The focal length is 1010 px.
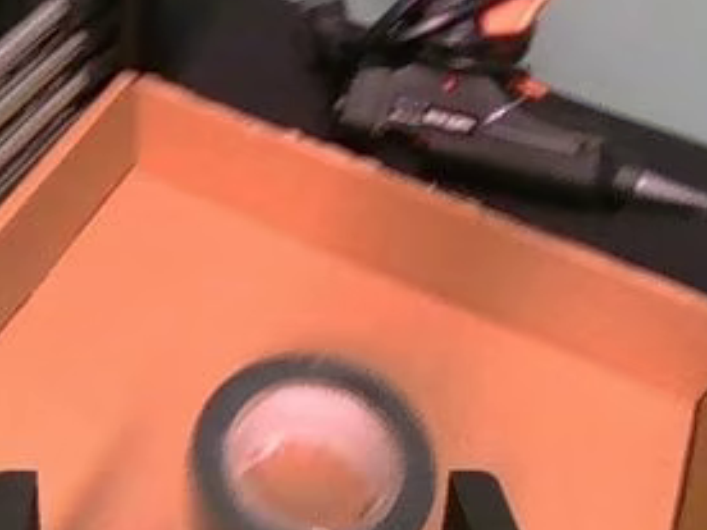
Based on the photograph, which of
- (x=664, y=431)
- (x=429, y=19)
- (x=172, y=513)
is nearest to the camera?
(x=172, y=513)

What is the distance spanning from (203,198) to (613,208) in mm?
139

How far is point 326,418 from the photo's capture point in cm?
26.6

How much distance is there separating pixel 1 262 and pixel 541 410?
15.8 cm

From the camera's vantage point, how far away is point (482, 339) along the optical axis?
0.31 meters

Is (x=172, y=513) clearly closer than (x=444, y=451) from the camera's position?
Yes

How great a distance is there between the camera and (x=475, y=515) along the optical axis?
17.8cm

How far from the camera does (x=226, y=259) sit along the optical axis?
1.038ft

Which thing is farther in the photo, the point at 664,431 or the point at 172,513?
the point at 664,431

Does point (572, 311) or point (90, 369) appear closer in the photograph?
point (90, 369)

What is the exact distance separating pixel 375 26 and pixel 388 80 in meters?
0.02

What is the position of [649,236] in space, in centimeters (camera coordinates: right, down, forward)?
(9.7, -1.0, 35.3)

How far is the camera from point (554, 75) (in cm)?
38.9

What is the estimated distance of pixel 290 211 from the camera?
12.56 inches

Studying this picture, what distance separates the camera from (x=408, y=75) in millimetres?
337

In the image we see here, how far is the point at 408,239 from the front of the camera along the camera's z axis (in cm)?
30.9

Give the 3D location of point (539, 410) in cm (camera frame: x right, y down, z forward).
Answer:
(5.2, 4.1, 30.1)

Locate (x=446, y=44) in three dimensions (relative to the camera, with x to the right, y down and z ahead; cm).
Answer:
(2.9, -7.1, 32.8)

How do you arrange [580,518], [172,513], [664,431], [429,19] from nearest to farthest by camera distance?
[172,513], [580,518], [664,431], [429,19]

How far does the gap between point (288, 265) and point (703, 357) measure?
0.398ft

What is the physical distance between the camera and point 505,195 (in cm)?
35.5

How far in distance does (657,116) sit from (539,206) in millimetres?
67

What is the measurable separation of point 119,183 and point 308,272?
0.229ft
